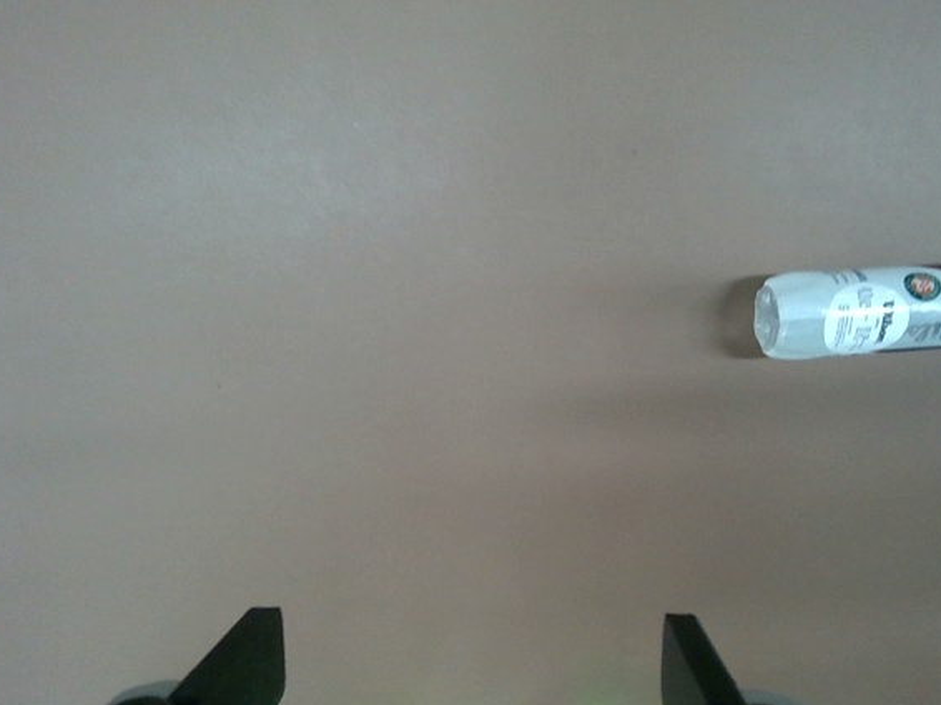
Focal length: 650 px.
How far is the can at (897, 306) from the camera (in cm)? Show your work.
True size ≈ 7.1 cm
Edges: (895, 266), (901, 350)
Size in pixels = √((901 - 895)² + (350 - 266)²) = 84 px
Distance from the camera = focal length × true size / size in pixels = 650 × 7.1 / 84 = 54.9 cm
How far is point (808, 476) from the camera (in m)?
0.64
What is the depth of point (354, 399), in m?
0.62
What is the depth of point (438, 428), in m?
0.63
